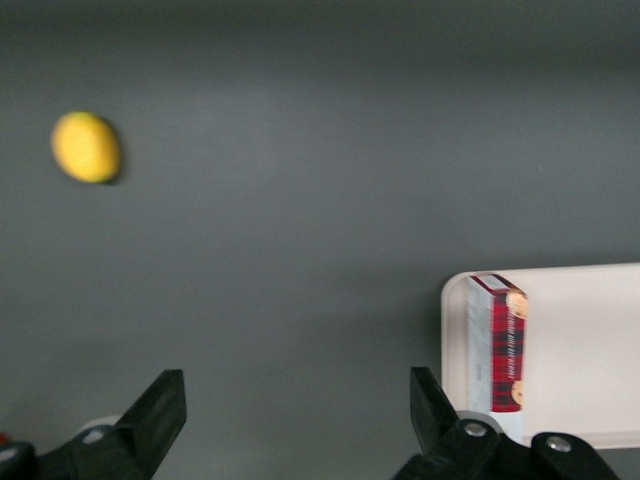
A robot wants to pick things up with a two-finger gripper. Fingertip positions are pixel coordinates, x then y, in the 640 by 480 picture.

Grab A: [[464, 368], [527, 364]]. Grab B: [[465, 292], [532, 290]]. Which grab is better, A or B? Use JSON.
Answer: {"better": "A", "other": "off_balance"}

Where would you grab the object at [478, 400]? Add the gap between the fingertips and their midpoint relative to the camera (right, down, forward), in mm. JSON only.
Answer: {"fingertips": [[463, 369], [528, 366]], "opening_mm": 79, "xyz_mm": [207, 146, 461]}

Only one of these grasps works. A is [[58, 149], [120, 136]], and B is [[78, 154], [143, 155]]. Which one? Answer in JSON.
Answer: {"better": "A", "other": "finger_hits_object"}

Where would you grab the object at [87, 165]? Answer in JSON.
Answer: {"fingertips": [[87, 110], [91, 185]]}

